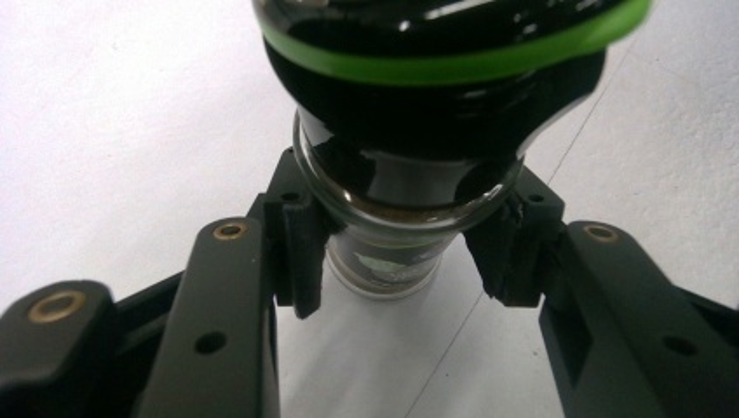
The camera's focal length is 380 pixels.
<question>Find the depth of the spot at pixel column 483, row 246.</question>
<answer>7.4 cm.</answer>
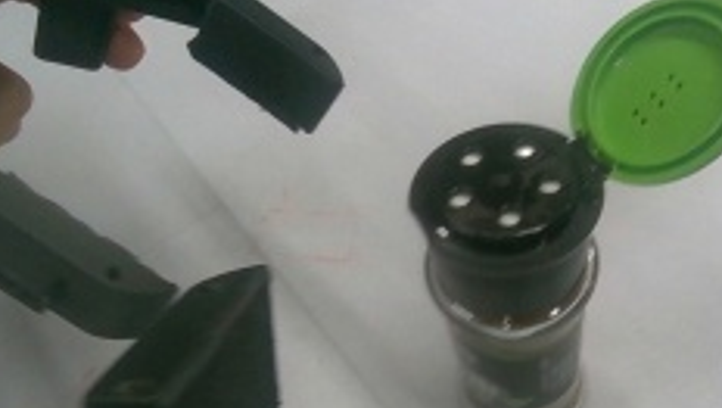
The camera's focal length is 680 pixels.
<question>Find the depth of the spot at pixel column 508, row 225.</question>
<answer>13.3 cm.</answer>
